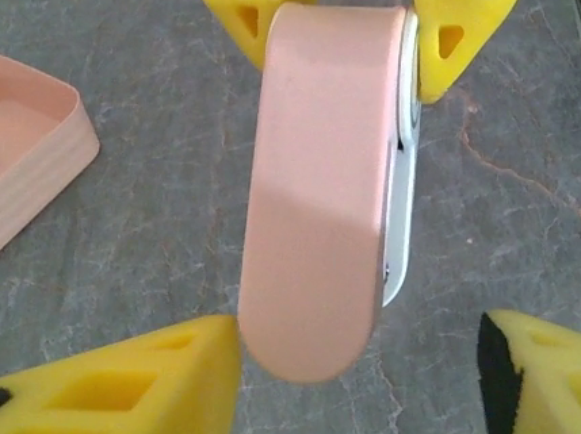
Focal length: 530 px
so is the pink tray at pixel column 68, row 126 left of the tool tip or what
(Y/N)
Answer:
Y
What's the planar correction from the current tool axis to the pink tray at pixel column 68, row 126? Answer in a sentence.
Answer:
To line the gripper up with the pink tray at pixel column 68, row 126 in its own frame, it should move 17.1 cm to the left and 5.6 cm down.
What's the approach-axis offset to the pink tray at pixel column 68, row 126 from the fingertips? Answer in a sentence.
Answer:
Only counting the approach direction, the pink tray at pixel column 68, row 126 is forward of the fingertip plane by 21.7 cm.
